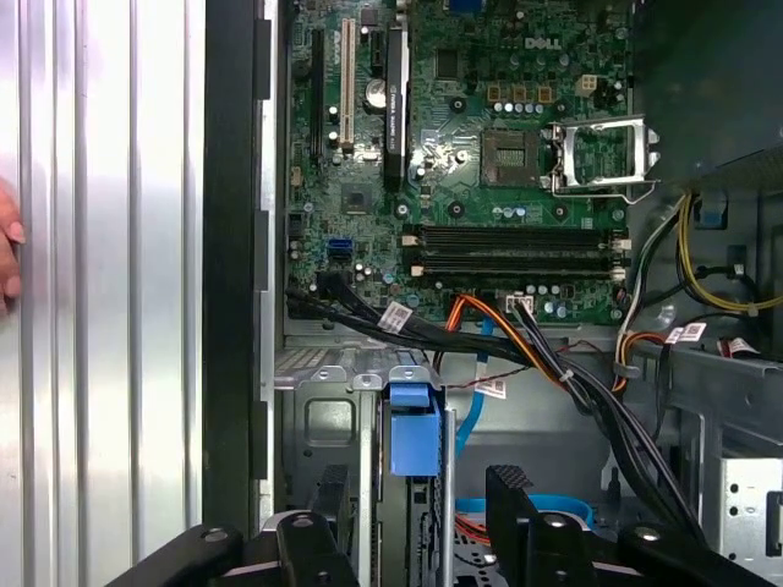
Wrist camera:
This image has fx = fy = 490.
<question>I'm curious how wide the blue bracket at (x=414, y=446) is.
A) 4.1 cm
B) 7.7 cm
C) 2.2 cm</question>
<answer>C</answer>
<question>The blue bracket at (x=414, y=446) — depth?
A) 6.2 cm
B) 20.8 cm
C) 3.4 cm
D) 11.4 cm</question>
<answer>B</answer>
<question>Work out how far the green motherboard is from the camera's viewpoint.
A) 34.7 cm
B) 139.4 cm
C) 69.6 cm</question>
<answer>A</answer>
<question>What is the longest measurement of the blue bracket at (x=414, y=446)?
A) 7.7 cm
B) 4.0 cm</question>
<answer>B</answer>
